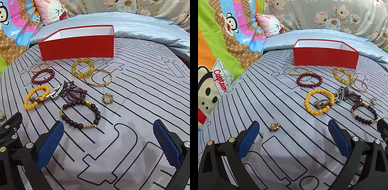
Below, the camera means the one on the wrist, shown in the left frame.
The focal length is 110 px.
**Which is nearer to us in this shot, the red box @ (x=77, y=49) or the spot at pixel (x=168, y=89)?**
the spot at pixel (x=168, y=89)

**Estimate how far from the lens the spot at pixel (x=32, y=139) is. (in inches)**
approximately 5.6 in

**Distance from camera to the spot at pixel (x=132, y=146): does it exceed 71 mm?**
yes

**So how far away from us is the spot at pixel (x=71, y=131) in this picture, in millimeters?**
approximately 152 mm

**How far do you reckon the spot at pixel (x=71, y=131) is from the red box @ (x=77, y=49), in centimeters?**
approximately 22.5 cm

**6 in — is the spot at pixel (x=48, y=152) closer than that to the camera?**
yes

